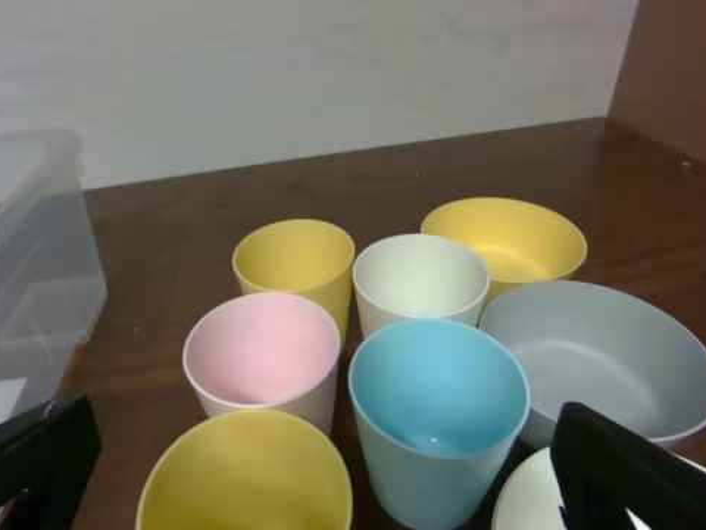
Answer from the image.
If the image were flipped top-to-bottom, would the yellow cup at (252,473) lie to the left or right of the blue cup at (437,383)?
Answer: Left
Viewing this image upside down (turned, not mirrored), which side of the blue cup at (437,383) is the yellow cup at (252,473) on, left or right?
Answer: Right
